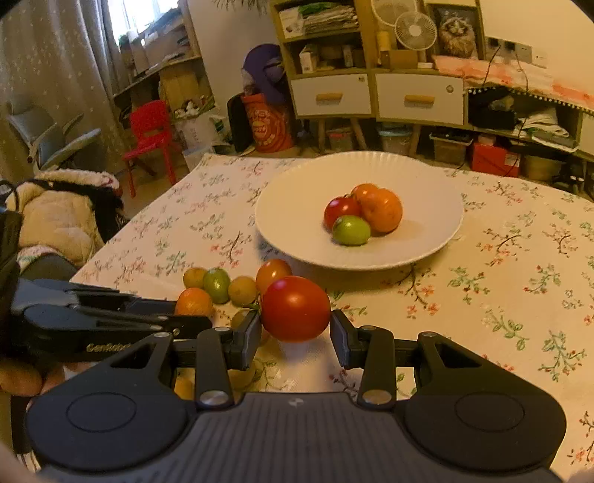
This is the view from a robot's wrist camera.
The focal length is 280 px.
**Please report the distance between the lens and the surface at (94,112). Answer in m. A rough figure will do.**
1.5

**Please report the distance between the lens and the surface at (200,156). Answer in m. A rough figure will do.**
1.4

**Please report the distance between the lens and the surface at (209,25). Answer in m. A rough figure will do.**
1.2

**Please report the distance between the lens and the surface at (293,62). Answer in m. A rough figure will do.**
1.1

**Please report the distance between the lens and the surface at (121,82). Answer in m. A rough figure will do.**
1.7

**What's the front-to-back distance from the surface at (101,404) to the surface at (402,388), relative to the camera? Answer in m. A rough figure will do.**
0.1

